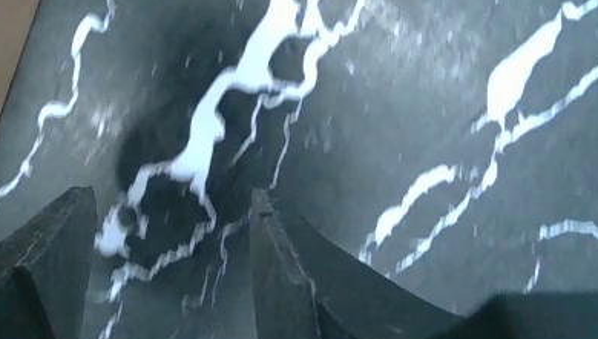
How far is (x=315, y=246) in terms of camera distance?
0.107m

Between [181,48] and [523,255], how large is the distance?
0.102 meters

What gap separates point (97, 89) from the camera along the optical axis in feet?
0.529

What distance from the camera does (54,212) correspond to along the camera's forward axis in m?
0.121

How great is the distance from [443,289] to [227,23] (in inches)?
3.48

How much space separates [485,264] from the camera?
0.594 feet

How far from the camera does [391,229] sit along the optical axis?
0.177 metres

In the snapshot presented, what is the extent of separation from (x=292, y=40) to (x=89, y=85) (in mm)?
52

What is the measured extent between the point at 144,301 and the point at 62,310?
0.222 ft

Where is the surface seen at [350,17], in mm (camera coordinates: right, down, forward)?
(12, -37, 161)

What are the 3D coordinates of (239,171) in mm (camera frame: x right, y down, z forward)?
(-15, 0, 170)

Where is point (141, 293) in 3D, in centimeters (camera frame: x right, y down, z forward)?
(-4.3, 3.3, 17.7)

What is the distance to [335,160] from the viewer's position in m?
0.171

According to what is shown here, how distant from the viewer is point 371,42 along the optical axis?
0.534 feet

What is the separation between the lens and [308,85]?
0.165 metres

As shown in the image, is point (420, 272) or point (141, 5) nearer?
point (141, 5)

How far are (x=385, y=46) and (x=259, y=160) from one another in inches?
1.63

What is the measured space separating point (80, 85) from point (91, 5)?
0.066 feet

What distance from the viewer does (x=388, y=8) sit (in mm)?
161
